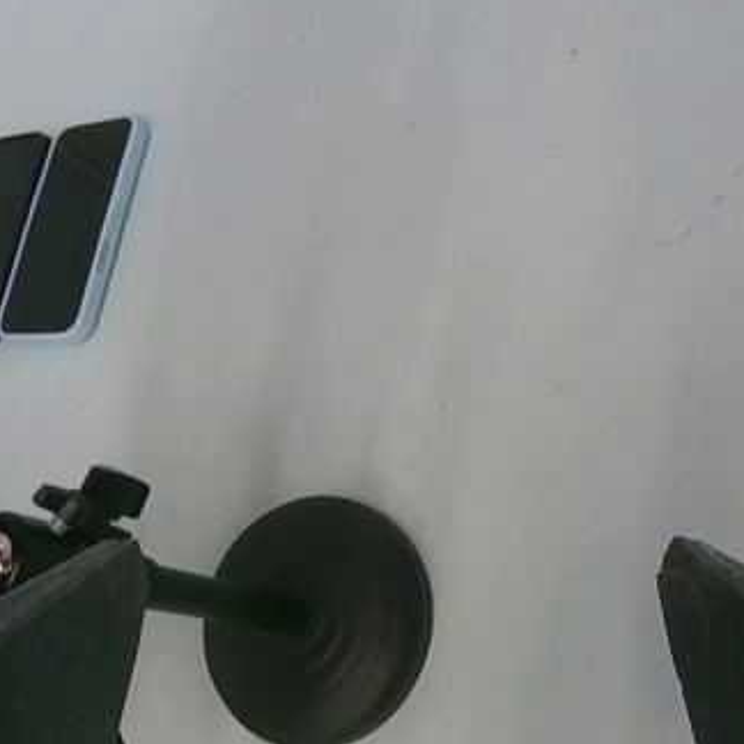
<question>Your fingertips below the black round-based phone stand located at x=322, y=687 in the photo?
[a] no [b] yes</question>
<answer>a</answer>
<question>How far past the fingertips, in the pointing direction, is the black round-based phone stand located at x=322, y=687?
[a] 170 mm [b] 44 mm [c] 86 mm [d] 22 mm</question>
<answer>c</answer>
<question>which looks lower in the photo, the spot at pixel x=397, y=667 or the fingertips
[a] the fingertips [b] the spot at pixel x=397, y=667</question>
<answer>b</answer>
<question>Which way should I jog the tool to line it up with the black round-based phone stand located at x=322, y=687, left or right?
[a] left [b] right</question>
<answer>a</answer>
